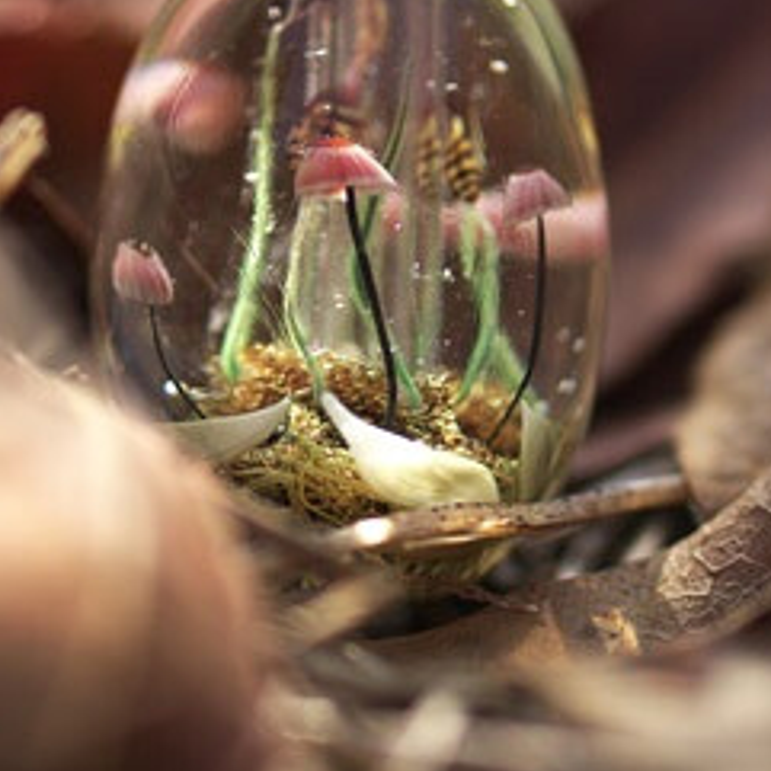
Q: The tiny mushroom at <343, 183> is how far from the glass terrarium at <359, 215>, in inches?
A: 0.1 inches
Q: Planning a pinch grasp on the tiny mushroom at <343, 183>: how wide is it, in inches?
A: 0.2 inches
Q: Out of the curled dry leaf at <747, 91> and the tiny mushroom at <343, 183>, which is closer in?
(A) the tiny mushroom (B) the curled dry leaf
A: A
Q: Measure longest side of the tiny mushroom at <343, 183>.
(A) 5.2 inches (B) 1.4 inches (C) 2.7 inches (D) 0.7 inches
A: D
Q: How far is the glass terrarium from where the picture was taken?
(A) 4.1 inches (B) 7.3 inches
A: B
